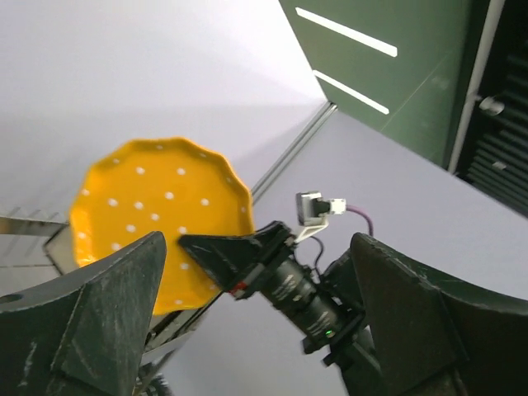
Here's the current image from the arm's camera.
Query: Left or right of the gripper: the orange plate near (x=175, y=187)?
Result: left
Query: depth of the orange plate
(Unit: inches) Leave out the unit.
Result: 14.5
